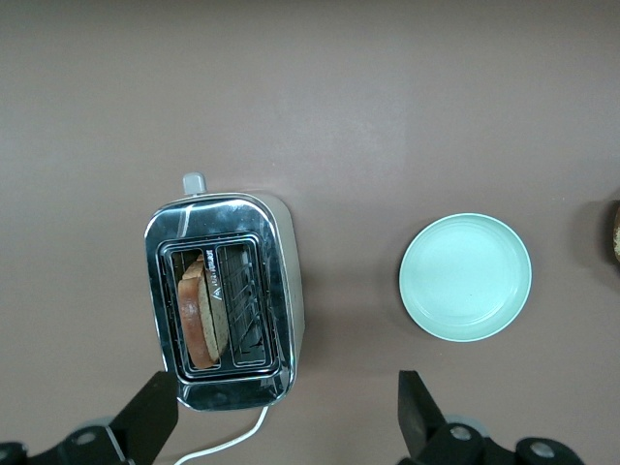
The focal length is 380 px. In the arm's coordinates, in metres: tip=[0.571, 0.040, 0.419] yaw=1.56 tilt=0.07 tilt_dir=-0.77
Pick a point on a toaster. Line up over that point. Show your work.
Toaster: pixel (239, 234)
Where the gripper would land: (319, 238)
Offset right in the picture ≈ -0.079 m
Offset up in the picture ≈ 0.032 m
Picture right, in the arm's axes = (cos(yaw), sin(yaw)) = (cos(1.56), sin(1.56)) = (0.011, 1.000)
Picture up, in the arm's axes = (-sin(yaw), cos(yaw)) = (-1.000, 0.011)
Move = offset right × picture right + offset up × picture up = -0.079 × (0.011, 1.000) + 0.032 × (-1.000, 0.011) = (-0.033, -0.079) m
Target = tip + move = (0.571, 0.040) + (-0.033, -0.079) = (0.538, -0.039) m
Length of the move = √((-0.033)² + (-0.079)²) = 0.086 m
Lined up before the move (within 0.02 m)? 0.086 ≥ 0.02, so no
